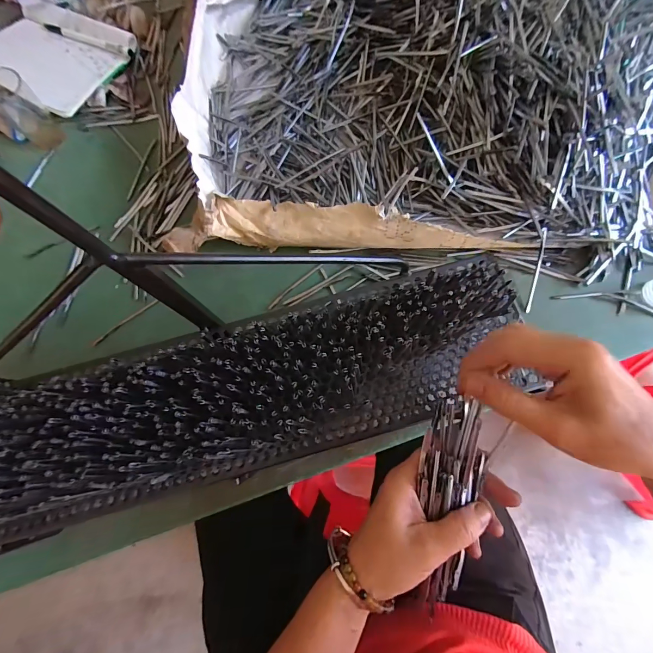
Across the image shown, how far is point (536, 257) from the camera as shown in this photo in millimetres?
421

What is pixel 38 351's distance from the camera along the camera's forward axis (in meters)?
0.424

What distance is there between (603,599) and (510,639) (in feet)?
2.872

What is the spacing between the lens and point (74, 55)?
50.8 cm

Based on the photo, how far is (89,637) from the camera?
88.0 cm

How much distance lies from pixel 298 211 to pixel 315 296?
0.352 feet

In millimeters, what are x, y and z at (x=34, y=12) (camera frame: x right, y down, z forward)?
(-468, -503, 536)

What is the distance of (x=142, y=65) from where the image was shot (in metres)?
0.523

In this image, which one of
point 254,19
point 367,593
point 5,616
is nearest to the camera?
point 367,593

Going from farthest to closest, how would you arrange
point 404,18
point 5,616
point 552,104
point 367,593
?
point 5,616 > point 404,18 > point 552,104 > point 367,593

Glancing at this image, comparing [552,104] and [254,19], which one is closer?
[552,104]

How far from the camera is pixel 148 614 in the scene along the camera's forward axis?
0.894 m

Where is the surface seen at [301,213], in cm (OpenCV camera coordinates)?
(-3.1, -14.1, 41.6)

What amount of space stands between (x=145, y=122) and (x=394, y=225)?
41.4cm

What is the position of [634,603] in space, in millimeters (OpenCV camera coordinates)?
(823, 740, 892)

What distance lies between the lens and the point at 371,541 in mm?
242

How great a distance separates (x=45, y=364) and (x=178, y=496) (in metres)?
0.255

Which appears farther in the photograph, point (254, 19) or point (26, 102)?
point (254, 19)

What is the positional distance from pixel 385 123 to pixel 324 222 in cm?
19.3

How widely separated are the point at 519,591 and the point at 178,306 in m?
0.466

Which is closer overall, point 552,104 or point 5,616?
point 552,104

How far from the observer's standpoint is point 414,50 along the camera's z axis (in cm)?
44.8

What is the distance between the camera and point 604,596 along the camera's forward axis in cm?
88.8
